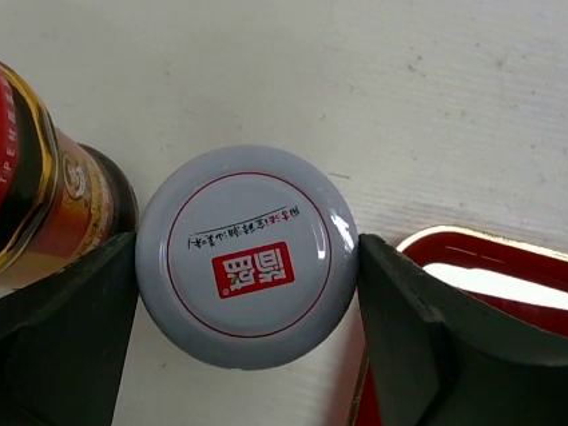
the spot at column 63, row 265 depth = 171 mm.
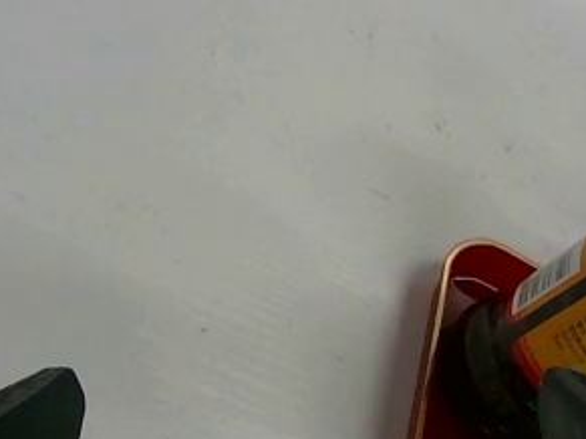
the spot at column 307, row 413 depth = 275 mm.
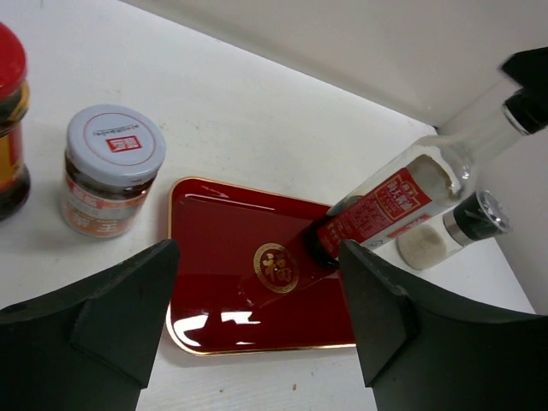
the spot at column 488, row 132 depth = 249 mm.
